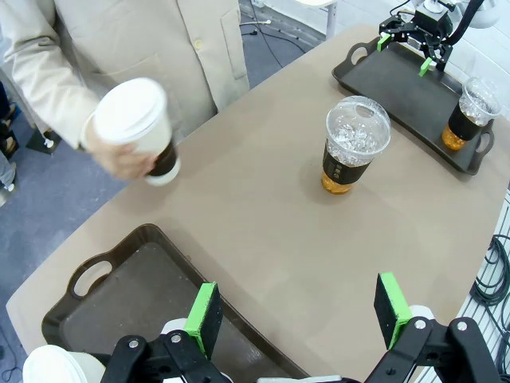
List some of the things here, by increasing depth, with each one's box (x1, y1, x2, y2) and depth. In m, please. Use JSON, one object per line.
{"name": "clear plastic cup", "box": [322, 96, 390, 194], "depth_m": 0.352}
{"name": "clear plastic cup", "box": [441, 77, 501, 151], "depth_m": 0.418}
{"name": "brown serving tray", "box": [42, 224, 308, 383], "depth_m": 0.421}
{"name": "brown serving tray", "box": [332, 38, 495, 176], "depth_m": 0.573}

